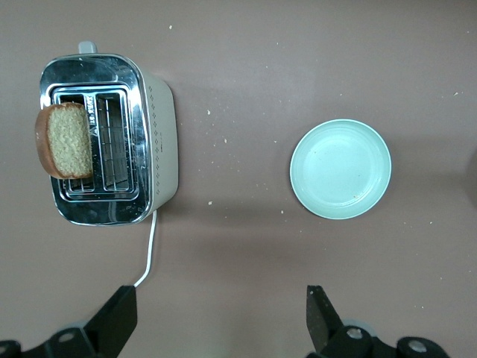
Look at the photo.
Quick one: depth of the blue plate at pixel (x=340, y=167)?
A: 22.8 inches
B: 10.6 inches
A
How long is the bread slice at pixel (x=63, y=141) at its longest point?
A: 2.6 inches
B: 3.9 inches
B
For this image, determine the depth of the bread slice at pixel (x=63, y=141).
A: 15.1 inches
B: 29.8 inches
A
Looking at the blue plate at pixel (x=340, y=167), how wide is it?
A: 4.4 inches
B: 7.7 inches
B
